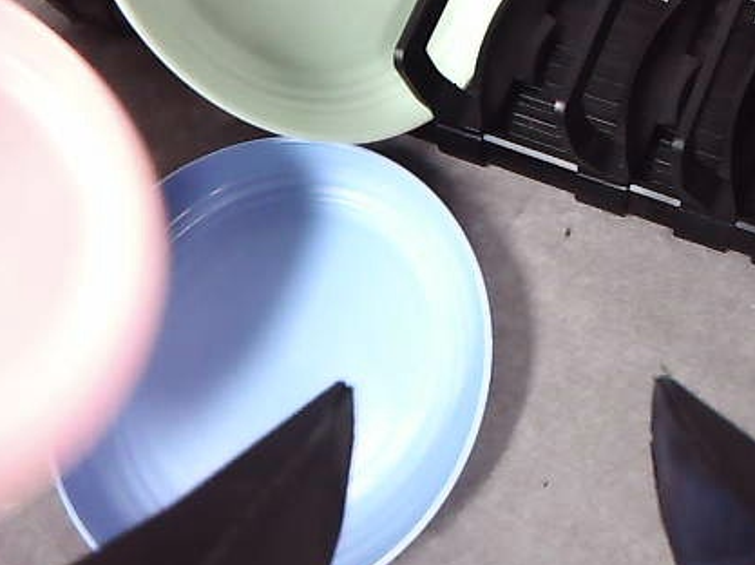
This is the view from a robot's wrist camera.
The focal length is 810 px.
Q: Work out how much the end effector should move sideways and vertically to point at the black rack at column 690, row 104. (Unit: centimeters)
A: Right: 6.9 cm, up: 0.2 cm
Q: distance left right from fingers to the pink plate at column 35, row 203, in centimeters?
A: Left: 17.2 cm
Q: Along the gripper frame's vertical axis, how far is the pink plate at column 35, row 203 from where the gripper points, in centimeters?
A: Down: 3.5 cm
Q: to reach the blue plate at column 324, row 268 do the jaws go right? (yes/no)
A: No
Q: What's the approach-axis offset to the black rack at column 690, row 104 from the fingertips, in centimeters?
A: Around 18.3 cm
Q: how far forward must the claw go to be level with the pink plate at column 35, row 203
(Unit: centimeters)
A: Around 18.0 cm
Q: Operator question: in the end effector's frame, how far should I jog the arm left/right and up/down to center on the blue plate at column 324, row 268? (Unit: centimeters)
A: Left: 8.0 cm, down: 8.8 cm
